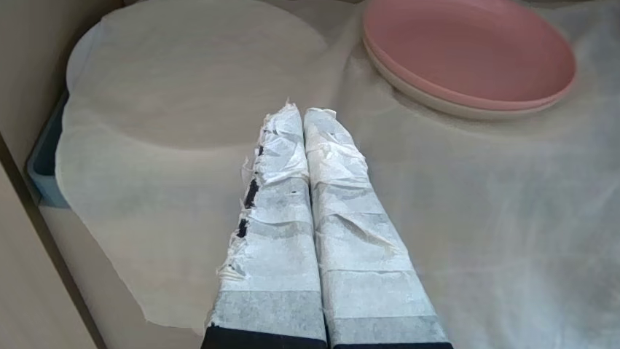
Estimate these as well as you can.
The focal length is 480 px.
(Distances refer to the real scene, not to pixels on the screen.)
Next, the distance between point <479, 63> and point <94, 43>. Tell me briefly. Close to 37.7 cm.
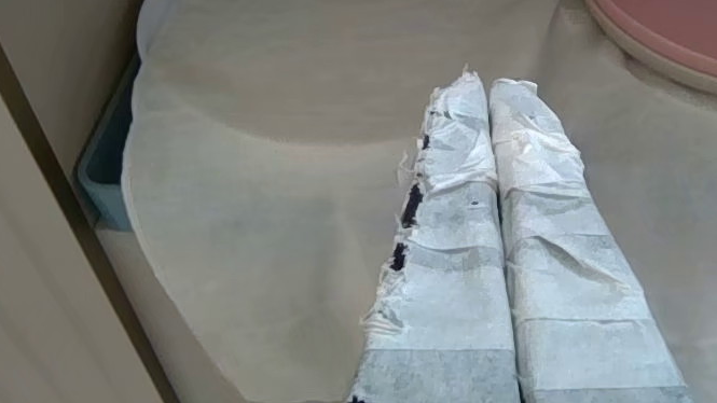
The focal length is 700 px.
Next, the distance between point <683, 155> and point <322, 165>. Tell me briefly. Close to 19.6 cm.
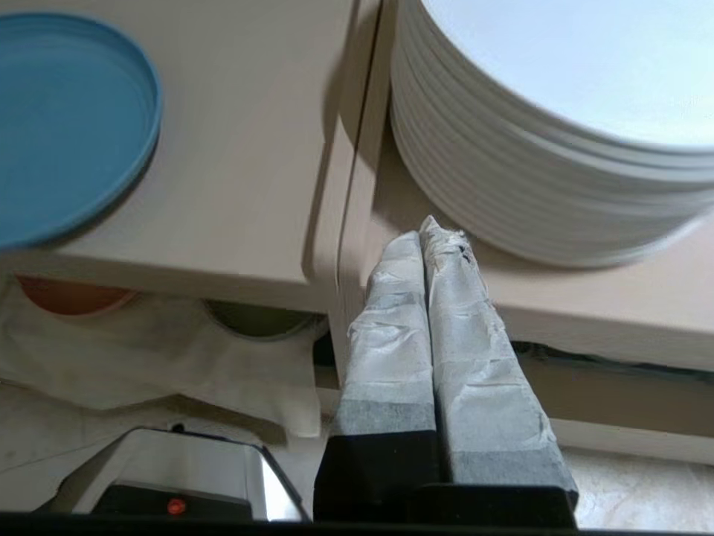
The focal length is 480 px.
Next, the distance between point <110, 92> and point <231, 347>. Tell me briefly. Close to 45.0 cm.
